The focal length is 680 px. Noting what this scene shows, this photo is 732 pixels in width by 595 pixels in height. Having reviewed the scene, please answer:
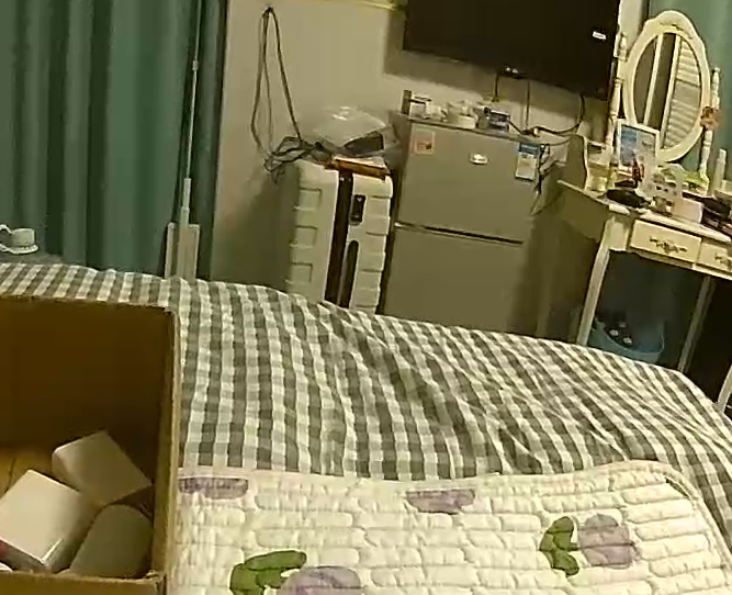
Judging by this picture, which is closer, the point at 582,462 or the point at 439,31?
the point at 582,462

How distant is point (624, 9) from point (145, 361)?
2.346 metres

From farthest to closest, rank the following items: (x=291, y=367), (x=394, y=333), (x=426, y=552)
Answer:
(x=394, y=333) > (x=291, y=367) > (x=426, y=552)

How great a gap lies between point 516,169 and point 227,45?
0.980m

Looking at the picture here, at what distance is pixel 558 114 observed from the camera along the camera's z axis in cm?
223.7

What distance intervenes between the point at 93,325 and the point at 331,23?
1959mm

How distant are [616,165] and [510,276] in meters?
0.519

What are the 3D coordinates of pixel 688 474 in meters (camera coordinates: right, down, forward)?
(0.251, 0.118, 0.459)

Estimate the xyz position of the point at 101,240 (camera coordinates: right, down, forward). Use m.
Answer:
(-0.903, -0.212, 2.223)

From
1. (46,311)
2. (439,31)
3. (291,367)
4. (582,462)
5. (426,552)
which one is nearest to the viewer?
(46,311)

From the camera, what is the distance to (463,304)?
6.601 ft

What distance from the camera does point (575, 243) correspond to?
2.156 m

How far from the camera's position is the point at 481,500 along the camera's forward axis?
417mm

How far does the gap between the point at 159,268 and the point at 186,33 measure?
0.835m

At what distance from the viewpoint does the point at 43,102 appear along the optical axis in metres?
2.063

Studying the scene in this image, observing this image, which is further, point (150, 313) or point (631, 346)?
point (631, 346)

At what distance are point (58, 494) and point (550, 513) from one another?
30.3 centimetres

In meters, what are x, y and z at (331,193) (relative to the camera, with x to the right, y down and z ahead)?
(-0.084, -0.278, 1.819)

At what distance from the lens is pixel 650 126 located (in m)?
2.199

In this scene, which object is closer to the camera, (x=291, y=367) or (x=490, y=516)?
(x=490, y=516)

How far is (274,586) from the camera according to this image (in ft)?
1.082

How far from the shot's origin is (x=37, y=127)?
2.086 metres

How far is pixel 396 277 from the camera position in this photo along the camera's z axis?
1.945m
